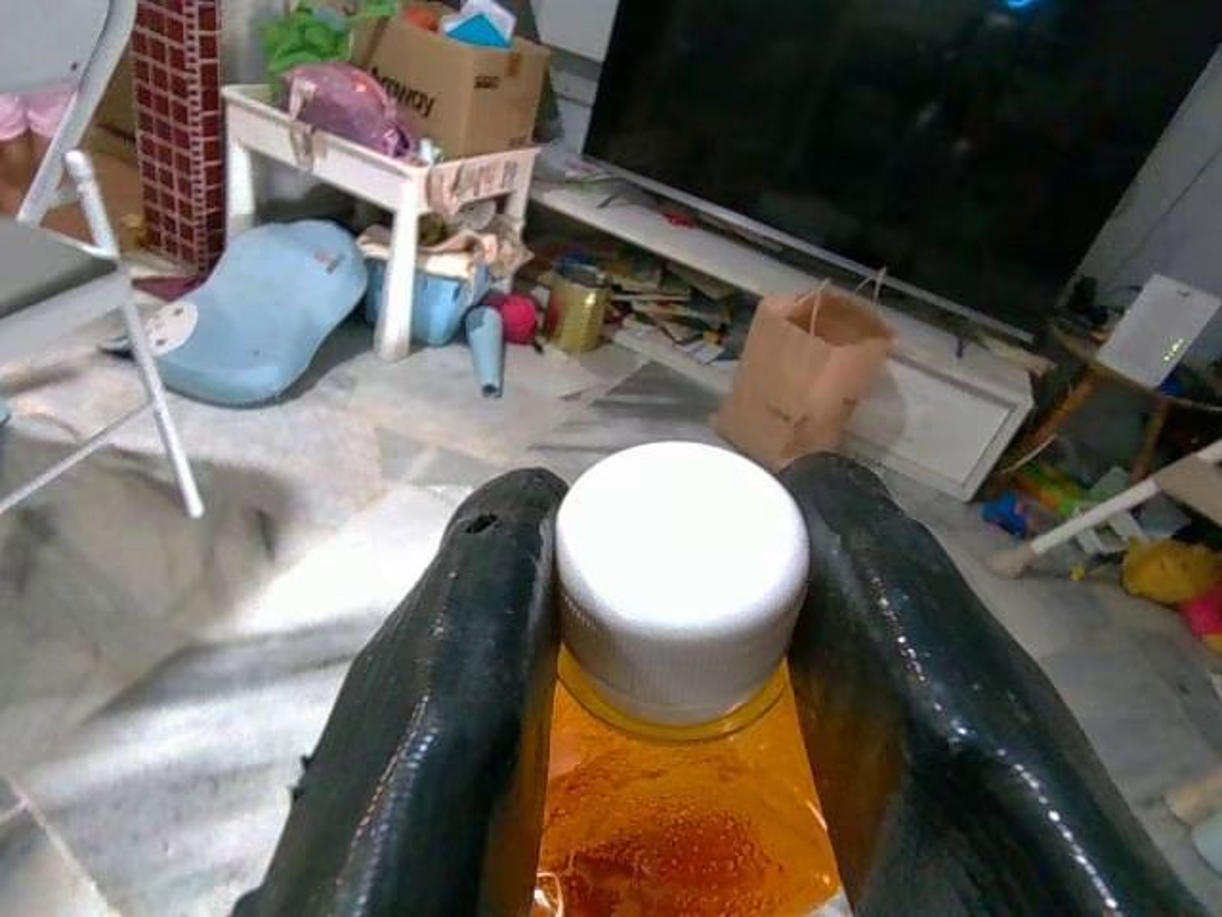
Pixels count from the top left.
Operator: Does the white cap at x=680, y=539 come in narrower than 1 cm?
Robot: No
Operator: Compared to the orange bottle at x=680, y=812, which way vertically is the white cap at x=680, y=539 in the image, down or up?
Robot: Up
